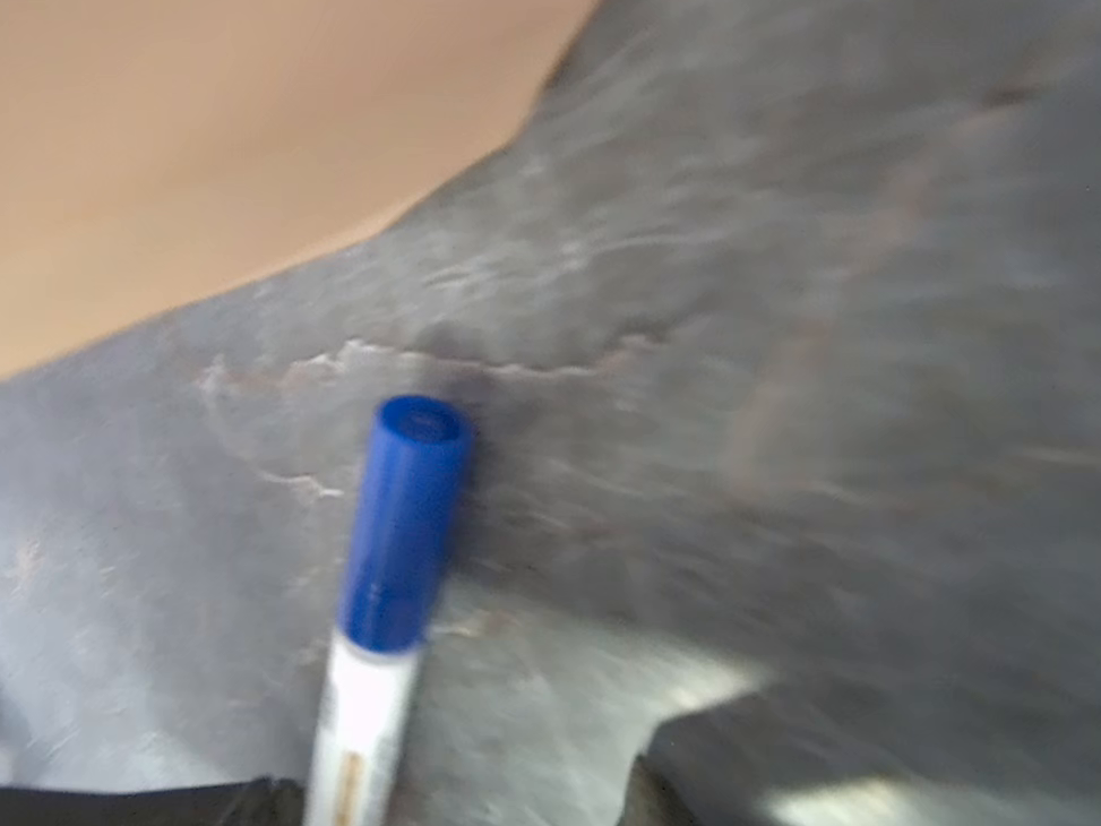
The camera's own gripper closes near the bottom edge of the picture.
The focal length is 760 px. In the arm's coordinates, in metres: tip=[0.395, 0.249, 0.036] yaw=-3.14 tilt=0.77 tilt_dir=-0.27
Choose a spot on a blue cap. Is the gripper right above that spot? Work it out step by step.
Blue cap: at (424, 435)
Spot straight below the gripper: (542, 733)
Error right in the image ≈ -0.014 m
Error up in the image ≈ 0.041 m
Image right, in the arm's axes = (cos(yaw), sin(yaw)) = (cos(-3.14), sin(-3.14)) = (-1.000, -0.002)
Image up, in the arm's axes = (-sin(yaw), cos(yaw)) = (0.002, -1.000)
Move = error right × image right + error up × image up = -0.014 × (-1.000, -0.002) + 0.041 × (0.002, -1.000) = (0.014, -0.041) m
New position = tip + move = (0.395, 0.249) + (0.014, -0.041) = (0.409, 0.208) m
Distance to move = √(0.014² + (-0.041)²) = 0.043 m
Lined up (within 0.02 m)? 0.043 ≥ 0.02, so no
